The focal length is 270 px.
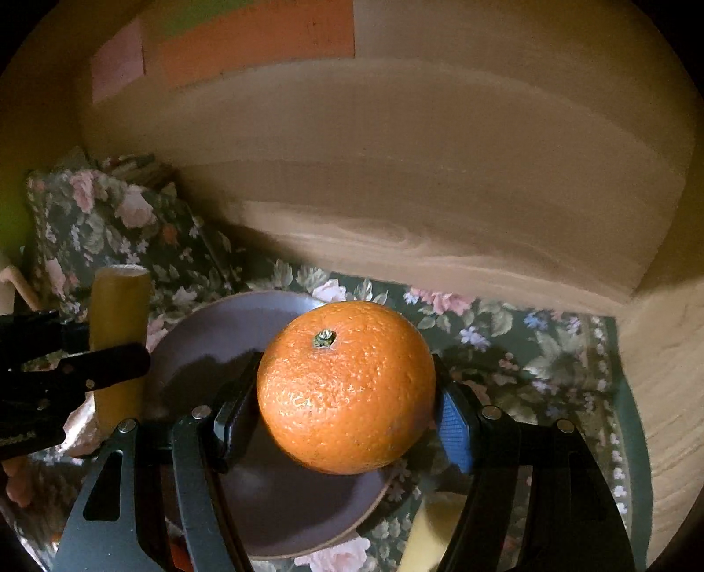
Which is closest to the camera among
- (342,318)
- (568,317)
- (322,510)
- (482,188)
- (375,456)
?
(375,456)

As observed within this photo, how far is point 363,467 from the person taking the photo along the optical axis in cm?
7.0

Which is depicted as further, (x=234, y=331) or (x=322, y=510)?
(x=234, y=331)

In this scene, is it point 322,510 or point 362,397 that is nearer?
point 362,397

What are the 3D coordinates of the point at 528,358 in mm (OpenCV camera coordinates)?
(154, 56, 184)

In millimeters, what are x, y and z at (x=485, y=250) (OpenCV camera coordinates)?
(123, -36, 212)

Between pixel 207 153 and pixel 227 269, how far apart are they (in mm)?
125

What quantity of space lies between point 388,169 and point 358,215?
5.1 centimetres

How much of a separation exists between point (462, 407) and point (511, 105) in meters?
0.188

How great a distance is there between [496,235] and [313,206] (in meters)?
0.163

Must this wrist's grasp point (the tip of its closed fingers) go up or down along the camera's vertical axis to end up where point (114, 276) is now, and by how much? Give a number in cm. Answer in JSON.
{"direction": "up", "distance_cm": 4.4}

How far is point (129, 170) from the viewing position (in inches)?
8.35

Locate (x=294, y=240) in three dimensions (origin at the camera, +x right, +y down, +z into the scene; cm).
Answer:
(-5.1, -5.2, 26.8)

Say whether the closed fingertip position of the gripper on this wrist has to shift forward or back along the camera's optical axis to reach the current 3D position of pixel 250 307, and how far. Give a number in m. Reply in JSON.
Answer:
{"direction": "forward", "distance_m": 0.082}

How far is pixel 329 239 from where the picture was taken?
10.08 inches

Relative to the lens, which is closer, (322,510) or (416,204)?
(322,510)

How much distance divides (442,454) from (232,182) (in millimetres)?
296

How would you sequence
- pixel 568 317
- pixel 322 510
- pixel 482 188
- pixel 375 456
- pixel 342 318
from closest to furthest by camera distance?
pixel 375 456
pixel 342 318
pixel 322 510
pixel 482 188
pixel 568 317

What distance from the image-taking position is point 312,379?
0.075 m

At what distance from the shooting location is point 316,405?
0.070m

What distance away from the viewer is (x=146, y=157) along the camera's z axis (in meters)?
0.235

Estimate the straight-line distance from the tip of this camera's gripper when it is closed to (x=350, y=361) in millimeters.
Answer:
56

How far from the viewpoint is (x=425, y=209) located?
0.207 m

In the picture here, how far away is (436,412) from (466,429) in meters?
0.024

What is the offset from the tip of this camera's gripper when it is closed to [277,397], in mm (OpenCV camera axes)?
(-22, -4, -52)

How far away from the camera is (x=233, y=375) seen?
0.180 meters

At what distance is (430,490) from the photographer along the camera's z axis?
0.128 m
